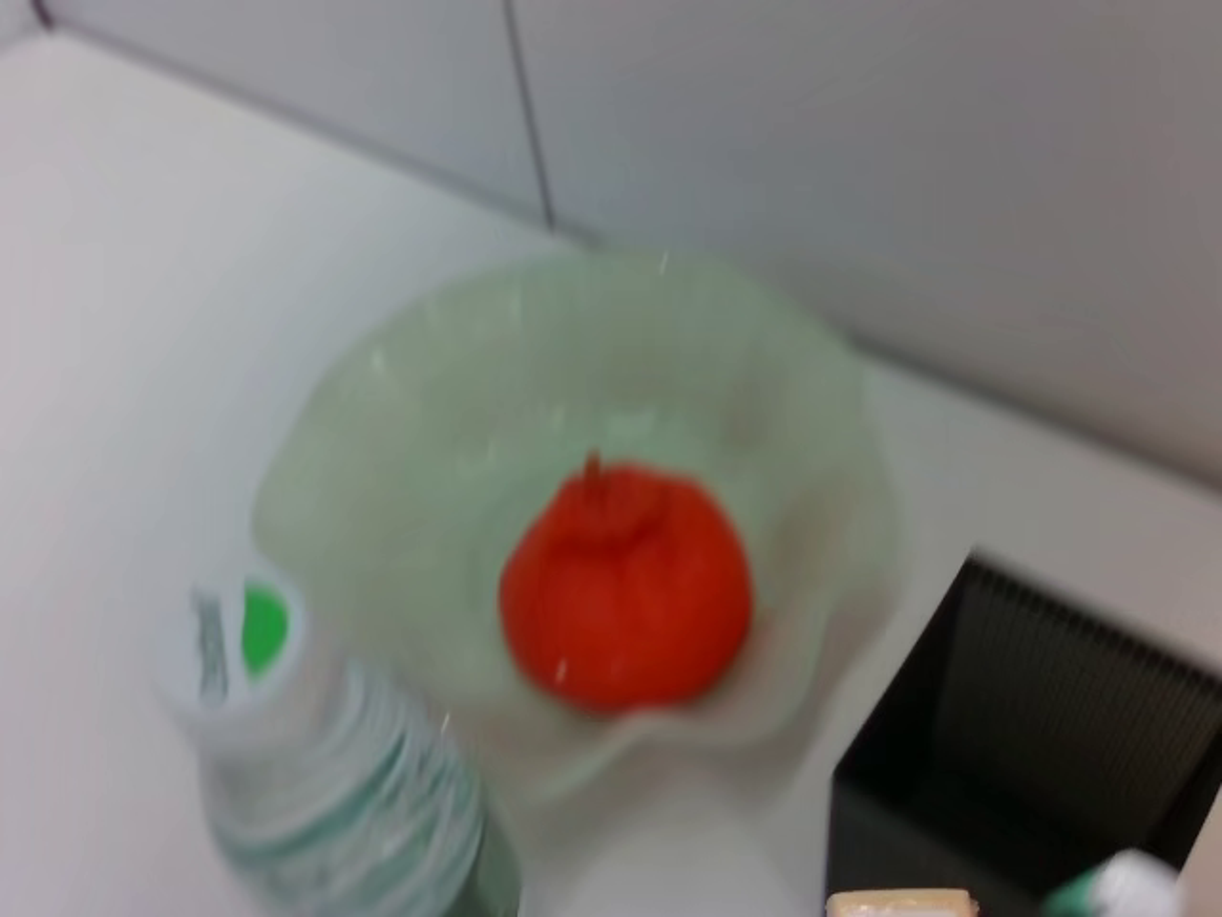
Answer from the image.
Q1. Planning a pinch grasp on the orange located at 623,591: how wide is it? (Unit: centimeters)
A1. 8.1

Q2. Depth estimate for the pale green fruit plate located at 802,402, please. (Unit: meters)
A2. 0.419

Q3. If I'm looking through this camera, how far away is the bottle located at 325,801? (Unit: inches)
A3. 9.8

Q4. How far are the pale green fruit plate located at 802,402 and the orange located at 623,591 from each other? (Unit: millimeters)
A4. 104

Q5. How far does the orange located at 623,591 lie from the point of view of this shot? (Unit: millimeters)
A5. 367

